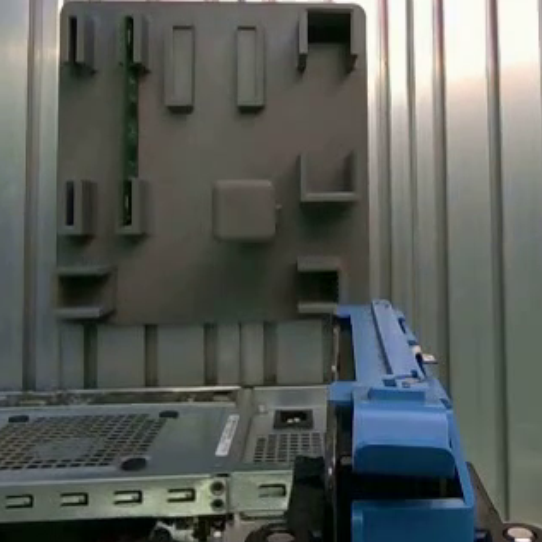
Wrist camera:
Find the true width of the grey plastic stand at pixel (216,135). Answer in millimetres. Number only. 204
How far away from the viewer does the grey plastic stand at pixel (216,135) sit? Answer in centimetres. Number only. 45.0
